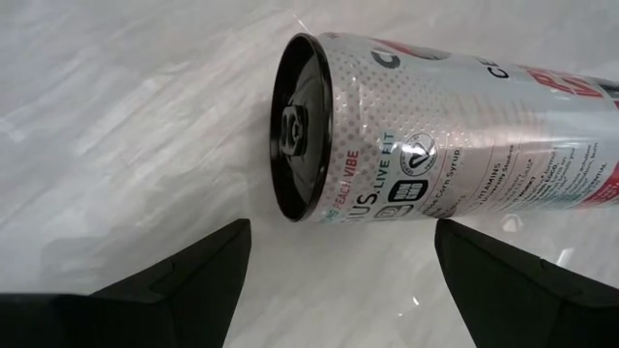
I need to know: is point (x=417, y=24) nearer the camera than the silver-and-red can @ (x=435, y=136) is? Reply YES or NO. NO.
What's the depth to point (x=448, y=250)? 9.7 cm.
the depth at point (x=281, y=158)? 11.5 cm.
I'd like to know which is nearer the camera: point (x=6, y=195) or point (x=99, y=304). Point (x=99, y=304).
